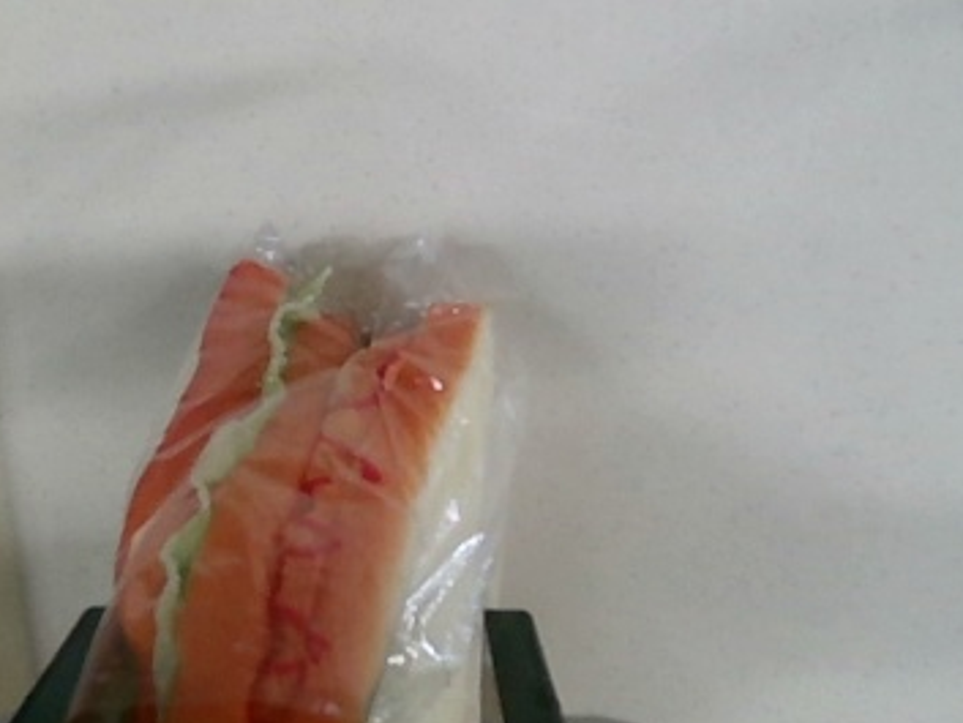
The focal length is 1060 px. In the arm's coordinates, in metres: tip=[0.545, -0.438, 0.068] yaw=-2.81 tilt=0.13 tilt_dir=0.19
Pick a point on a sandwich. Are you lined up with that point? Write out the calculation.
Sandwich: at (304, 549)
Going straight down, the gripper lands at: (313, 655)
Offset right in the image ≈ 0.005 m
Offset up in the image ≈ 0.027 m
Image right, in the arm's axes = (cos(yaw), sin(yaw)) = (cos(-2.81), sin(-2.81)) = (-0.946, -0.326)
Image up, in the arm's axes = (-sin(yaw), cos(yaw)) = (0.326, -0.946)
Move = offset right × image right + offset up × image up = 0.005 × (-0.946, -0.326) + 0.027 × (0.326, -0.946) = (0.004, -0.027) m
New position = tip + move = (0.545, -0.438) + (0.004, -0.027) = (0.549, -0.465) m
Length of the move = √(0.004² + (-0.027)²) = 0.027 m
Lined up (within 0.02 m)? 0.027 ≥ 0.02, so no
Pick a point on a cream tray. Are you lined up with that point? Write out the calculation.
Cream tray: at (877, 58)
Going straight down, the gripper lands at: (313, 655)
Offset right in the image ≈ 0.097 m
Offset up in the image ≈ 0.094 m
Image right, in the arm's axes = (cos(yaw), sin(yaw)) = (cos(-2.81), sin(-2.81)) = (-0.946, -0.326)
Image up, in the arm's axes = (-sin(yaw), cos(yaw)) = (0.326, -0.946)
Move = offset right × image right + offset up × image up = 0.097 × (-0.946, -0.326) + 0.094 × (0.326, -0.946) = (-0.061, -0.121) m
New position = tip + move = (0.545, -0.438) + (-0.061, -0.121) = (0.484, -0.559) m
Length of the move = √((-0.061)² + (-0.121)²) = 0.136 m
Lined up (within 0.02 m)? 0.136 ≥ 0.02, so no
